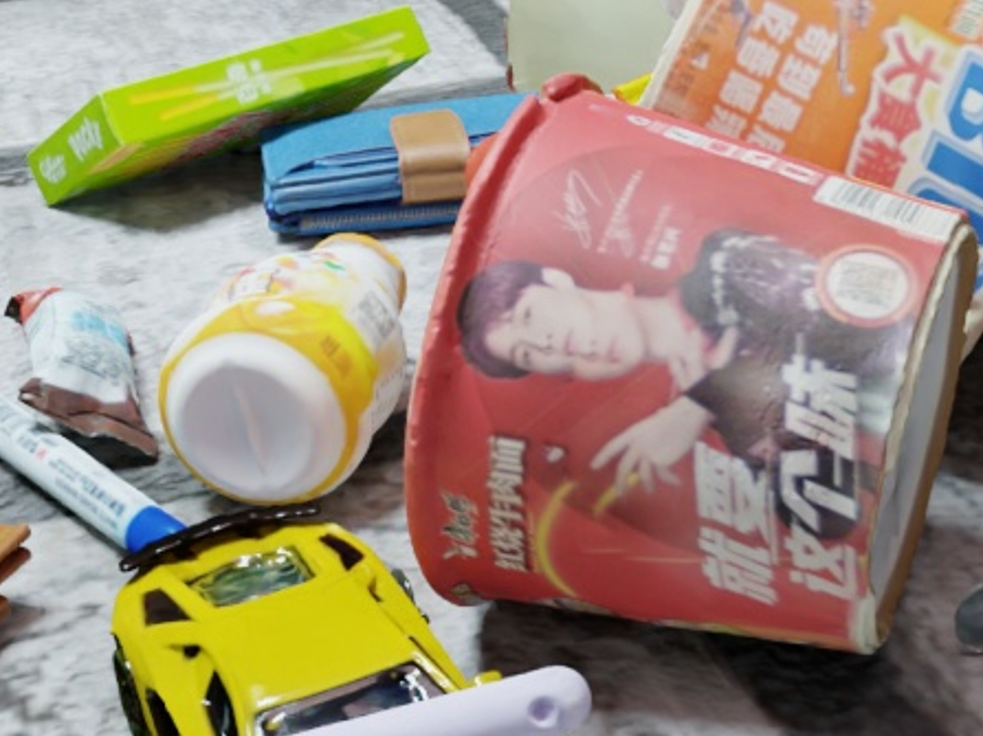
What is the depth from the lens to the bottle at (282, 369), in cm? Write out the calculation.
Edges: (282, 252), (282, 504)
Actual size across the line of sight: about 7.6 cm
Size in pixels = 504 - 252 = 252 px
Focal length: about 2020 px
Depth = focal length * actual size / size in pixels = 2020 * 7.6 / 252 = 60.9 cm
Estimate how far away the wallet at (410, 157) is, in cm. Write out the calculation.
Edges: (262, 152), (506, 123)
Actual size across the line of sight: about 10.0 cm
Size in pixels = sqrt((506 - 262)^2 + (152 - 123)^2) = 246 px
Depth = focal length * actual size / size in pixels = 2020 * 10.0 / 246 = 82.1 cm
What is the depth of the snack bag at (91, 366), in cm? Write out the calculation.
Edges: (60, 287), (105, 462)
Actual size across the line of sight: about 5.8 cm
Size in pixels = sqrt((105 - 60)^2 + (462 - 287)^2) = 181 px
Depth = focal length * actual size / size in pixels = 2020 * 5.8 / 181 = 64.7 cm
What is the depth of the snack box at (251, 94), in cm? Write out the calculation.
Edges: (28, 165), (425, 37)
Actual size across the line of sight: about 17.7 cm
Size in pixels = sqrt((425 - 28)^2 + (165 - 37)^2) = 417 px
Depth = focal length * actual size / size in pixels = 2020 * 17.7 / 417 = 85.7 cm
